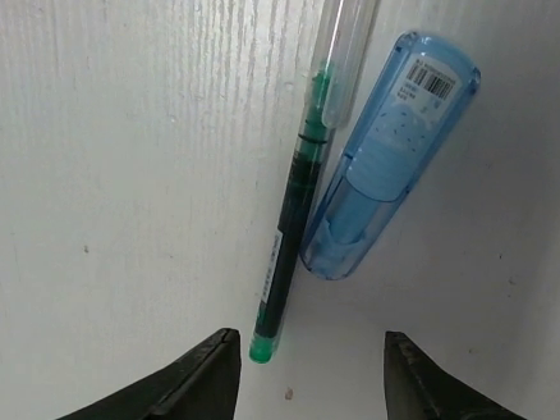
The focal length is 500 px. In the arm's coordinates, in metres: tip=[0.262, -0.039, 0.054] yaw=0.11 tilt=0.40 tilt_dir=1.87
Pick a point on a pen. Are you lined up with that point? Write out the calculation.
Pen: pixel (335, 51)
Going straight down, the gripper lands at: (322, 281)
Error right in the picture ≈ 0.004 m
Error up in the picture ≈ 0.076 m
Picture right, in the arm's axes = (cos(yaw), sin(yaw)) = (cos(0.11), sin(0.11)) = (0.994, 0.110)
Picture up, in the arm's axes = (-sin(yaw), cos(yaw)) = (-0.110, 0.994)
Move = error right × picture right + error up × picture up = 0.004 × (0.994, 0.110) + 0.076 × (-0.110, 0.994) = (-0.004, 0.076) m
New position = tip + move = (0.262, -0.039) + (-0.004, 0.076) = (0.258, 0.037) m
Distance to move = √((-0.004)² + 0.076²) = 0.076 m
Lined up (within 0.02 m)? 0.076 ≥ 0.02, so no
